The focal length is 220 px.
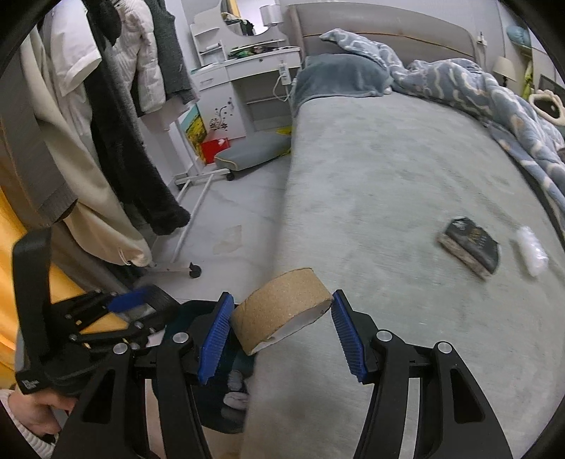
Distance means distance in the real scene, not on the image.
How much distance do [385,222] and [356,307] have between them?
0.10m

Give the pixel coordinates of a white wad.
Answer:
(531,251)

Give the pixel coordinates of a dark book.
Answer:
(471,245)

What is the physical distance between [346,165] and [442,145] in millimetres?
239

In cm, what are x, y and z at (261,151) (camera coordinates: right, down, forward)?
(-12.4, -50.7, 120.9)

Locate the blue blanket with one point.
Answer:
(477, 88)

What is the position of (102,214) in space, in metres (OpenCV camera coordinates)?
(-0.421, -0.055, 0.377)

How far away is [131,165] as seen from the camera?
1.292ft

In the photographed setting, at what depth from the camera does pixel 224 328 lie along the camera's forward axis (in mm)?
98

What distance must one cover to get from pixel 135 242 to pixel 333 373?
55.6 cm

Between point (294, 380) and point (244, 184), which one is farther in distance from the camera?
point (244, 184)

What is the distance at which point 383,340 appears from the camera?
0.231ft

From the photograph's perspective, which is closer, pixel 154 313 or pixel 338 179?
pixel 154 313

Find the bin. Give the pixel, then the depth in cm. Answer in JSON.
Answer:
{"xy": [191, 311], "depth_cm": 37.8}

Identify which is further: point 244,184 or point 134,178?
point 244,184

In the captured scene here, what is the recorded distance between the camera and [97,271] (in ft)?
1.61

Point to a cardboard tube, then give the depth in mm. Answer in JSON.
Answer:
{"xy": [283, 300], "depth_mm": 93}

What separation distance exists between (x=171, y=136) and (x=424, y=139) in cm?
119.0

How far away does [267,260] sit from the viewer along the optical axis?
77.9 centimetres

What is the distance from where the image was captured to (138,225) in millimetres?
565

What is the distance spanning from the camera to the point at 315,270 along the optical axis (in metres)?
0.21

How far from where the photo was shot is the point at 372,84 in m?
0.64
